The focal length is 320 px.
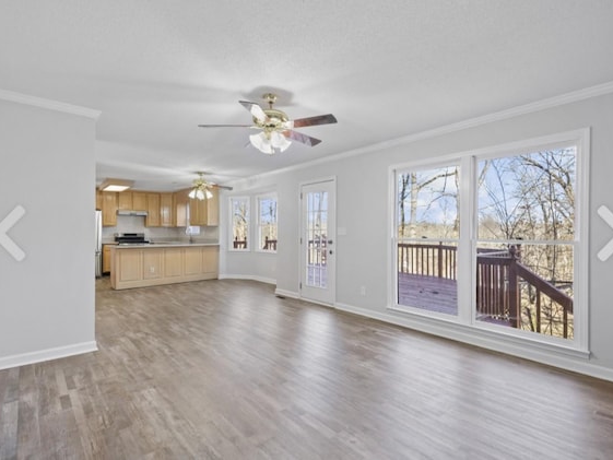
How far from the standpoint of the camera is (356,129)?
3.93 m

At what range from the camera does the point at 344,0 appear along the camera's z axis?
5.72 feet

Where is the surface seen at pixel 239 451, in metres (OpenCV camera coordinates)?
(-0.38, 1.27, 1.83)

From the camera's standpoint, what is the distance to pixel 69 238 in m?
3.31

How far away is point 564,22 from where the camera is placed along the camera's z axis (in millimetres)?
1894

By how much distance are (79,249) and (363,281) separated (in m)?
3.58

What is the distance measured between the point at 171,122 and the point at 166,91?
2.99 feet

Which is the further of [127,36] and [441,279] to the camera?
[441,279]

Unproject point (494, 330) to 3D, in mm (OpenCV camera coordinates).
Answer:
(2039, 1089, 3426)

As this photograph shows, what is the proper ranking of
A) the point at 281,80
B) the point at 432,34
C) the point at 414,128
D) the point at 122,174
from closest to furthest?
the point at 432,34
the point at 281,80
the point at 414,128
the point at 122,174

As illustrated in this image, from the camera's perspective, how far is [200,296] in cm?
616

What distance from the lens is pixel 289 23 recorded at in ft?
6.32

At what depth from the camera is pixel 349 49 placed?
7.20ft

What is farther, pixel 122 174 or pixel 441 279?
pixel 122 174

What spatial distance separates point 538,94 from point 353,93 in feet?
5.54

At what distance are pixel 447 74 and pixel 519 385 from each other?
102 inches

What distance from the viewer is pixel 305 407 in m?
2.29

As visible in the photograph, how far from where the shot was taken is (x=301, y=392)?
250 cm

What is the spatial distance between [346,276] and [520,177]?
270cm

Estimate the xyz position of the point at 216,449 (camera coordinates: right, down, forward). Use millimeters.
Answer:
(-516, 1269, 1853)

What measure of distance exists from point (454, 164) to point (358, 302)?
238 centimetres

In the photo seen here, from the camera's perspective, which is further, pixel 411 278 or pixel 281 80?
pixel 411 278

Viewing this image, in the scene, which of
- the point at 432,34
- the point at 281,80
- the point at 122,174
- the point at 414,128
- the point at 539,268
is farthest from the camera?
the point at 122,174
